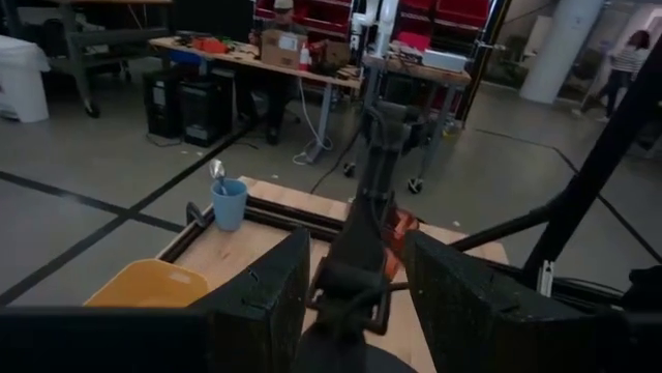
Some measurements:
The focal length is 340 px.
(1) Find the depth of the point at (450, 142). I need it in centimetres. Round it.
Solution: Around 407 centimetres.
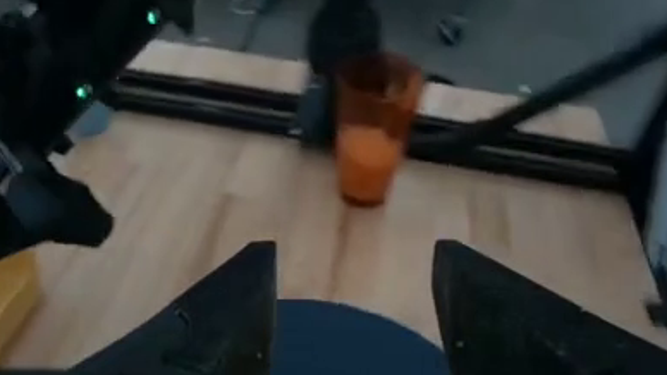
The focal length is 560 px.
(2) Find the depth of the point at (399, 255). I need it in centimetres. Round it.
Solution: Around 60 centimetres.
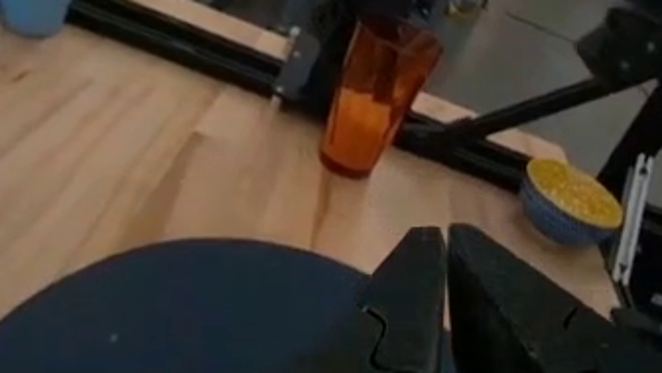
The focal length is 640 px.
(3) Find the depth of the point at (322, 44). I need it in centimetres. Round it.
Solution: Around 71 centimetres.
